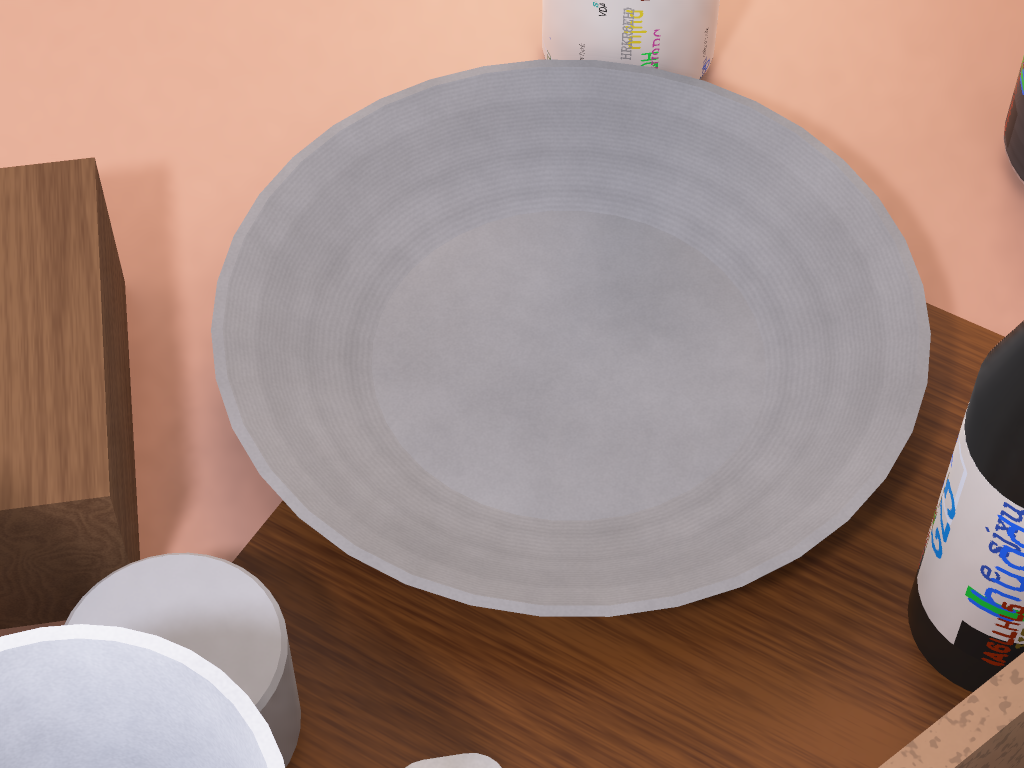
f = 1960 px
[request] From the camera, how far is the spot at (591,539)?
[reply] 19.3 in
[request] quick q: the plate at (571,338) under 50 in from the cam? (Y/N)
[reply] Y
[request] depth of the spot at (919,762)
[reply] 14.9 in
[request] depth of the spot at (729,538)
[reply] 18.9 in
